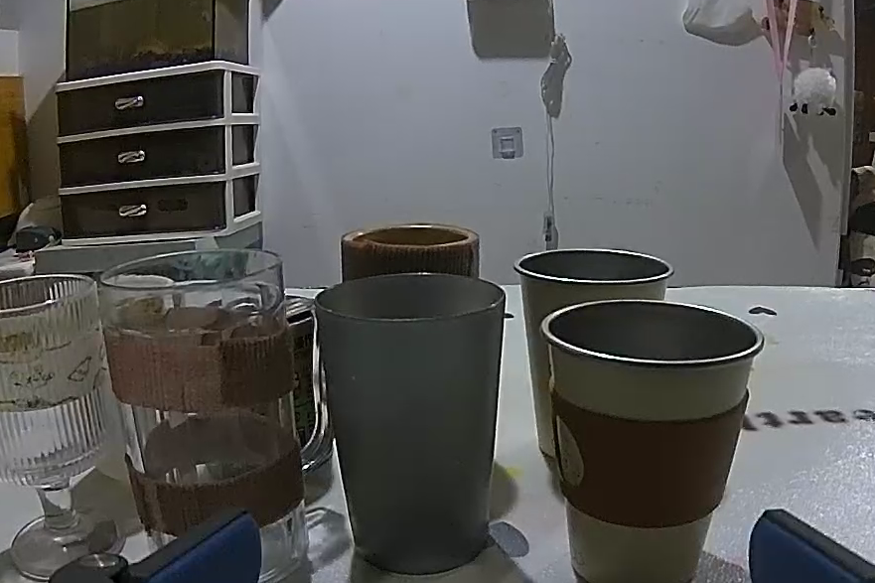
**Which way in the image should the plain metal cup at pixel (647, 377) be dragged so it ends up nearer the brown cup at pixel (376, 247), left or right?**
Left

**Which of the plain metal cup at pixel (647, 377) or the dark grey tumbler would come nearer the other if slid leftward in the camera's view?**
The plain metal cup

**Trimming the image from the top edge downward, which of the brown cup at pixel (376, 247) or the dark grey tumbler stays visible longer?**
The dark grey tumbler

